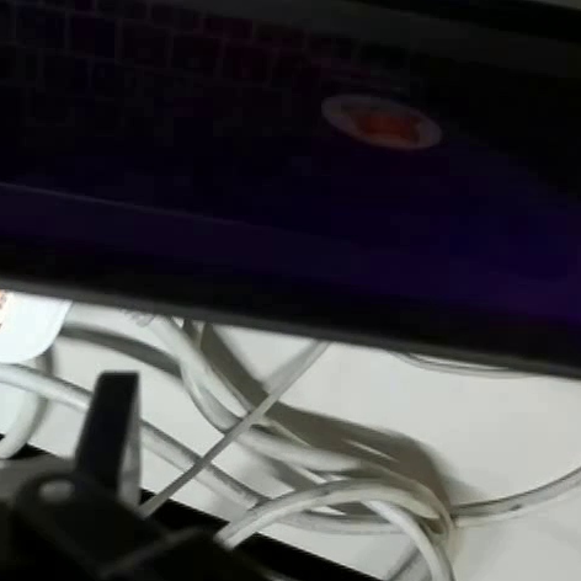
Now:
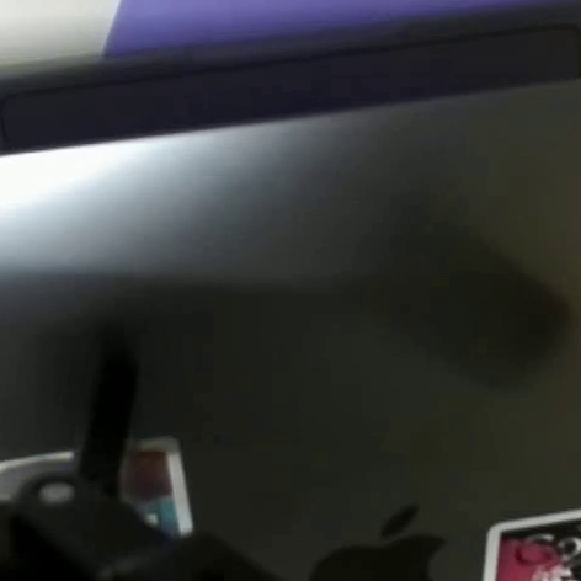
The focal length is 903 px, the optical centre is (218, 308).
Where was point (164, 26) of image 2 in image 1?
out of view
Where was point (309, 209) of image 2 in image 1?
out of view
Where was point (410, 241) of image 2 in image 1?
out of view
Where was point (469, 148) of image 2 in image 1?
out of view
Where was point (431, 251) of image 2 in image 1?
out of view
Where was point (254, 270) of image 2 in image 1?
out of view
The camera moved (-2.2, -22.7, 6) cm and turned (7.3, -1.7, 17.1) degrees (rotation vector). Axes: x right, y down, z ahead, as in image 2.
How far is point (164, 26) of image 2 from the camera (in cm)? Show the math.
Match in image 1: out of view, so can't triangulate
Depth by eye: about 21.2 cm
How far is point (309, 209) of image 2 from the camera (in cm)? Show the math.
Match in image 1: out of view, so can't triangulate
Depth by eye: about 15.3 cm
